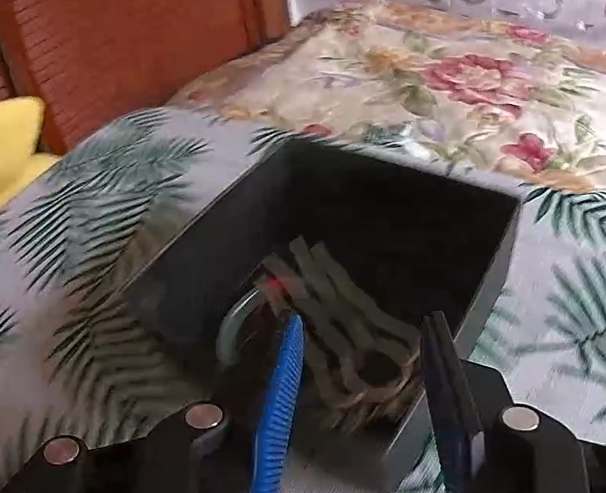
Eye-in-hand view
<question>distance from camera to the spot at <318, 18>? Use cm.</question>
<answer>about 127.0 cm</answer>
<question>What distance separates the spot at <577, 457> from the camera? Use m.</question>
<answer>about 0.064 m</answer>
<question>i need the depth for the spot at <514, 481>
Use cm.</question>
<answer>about 6.6 cm</answer>
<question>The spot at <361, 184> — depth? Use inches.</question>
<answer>about 9.3 in</answer>
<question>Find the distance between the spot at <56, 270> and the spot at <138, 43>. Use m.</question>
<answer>about 0.858 m</answer>
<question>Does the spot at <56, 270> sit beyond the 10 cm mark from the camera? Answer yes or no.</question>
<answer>yes</answer>
